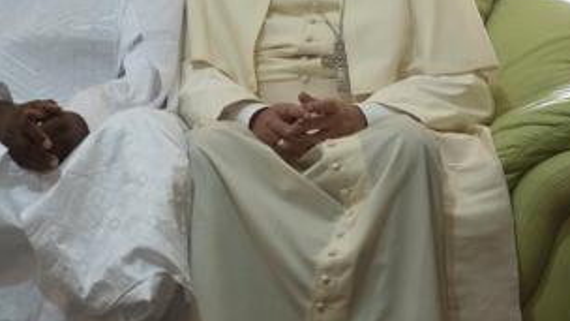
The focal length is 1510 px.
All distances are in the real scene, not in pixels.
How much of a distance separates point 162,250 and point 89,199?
276mm

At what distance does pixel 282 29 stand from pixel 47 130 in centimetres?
77

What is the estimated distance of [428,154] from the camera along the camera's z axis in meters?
3.38

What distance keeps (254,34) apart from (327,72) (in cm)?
22

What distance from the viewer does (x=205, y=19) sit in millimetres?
4051

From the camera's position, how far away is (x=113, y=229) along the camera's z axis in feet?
11.1

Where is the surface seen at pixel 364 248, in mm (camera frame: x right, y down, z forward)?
(174, 193, 3336)

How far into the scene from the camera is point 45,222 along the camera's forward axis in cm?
344

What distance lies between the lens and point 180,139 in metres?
3.55

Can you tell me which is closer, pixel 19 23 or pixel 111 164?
pixel 111 164

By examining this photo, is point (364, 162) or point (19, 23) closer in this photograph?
point (364, 162)

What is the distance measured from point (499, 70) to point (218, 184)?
1131mm

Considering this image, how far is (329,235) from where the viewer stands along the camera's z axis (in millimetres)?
3415

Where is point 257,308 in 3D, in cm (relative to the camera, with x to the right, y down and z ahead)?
(-6, 33, 337)

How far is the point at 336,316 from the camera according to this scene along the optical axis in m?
3.35

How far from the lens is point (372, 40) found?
397 centimetres

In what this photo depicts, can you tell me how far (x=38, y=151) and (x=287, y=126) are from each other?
1.97ft

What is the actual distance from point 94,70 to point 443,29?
3.12 feet

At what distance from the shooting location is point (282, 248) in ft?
11.1

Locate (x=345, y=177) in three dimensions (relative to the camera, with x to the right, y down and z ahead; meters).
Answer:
(0.14, 0.04, 3.44)
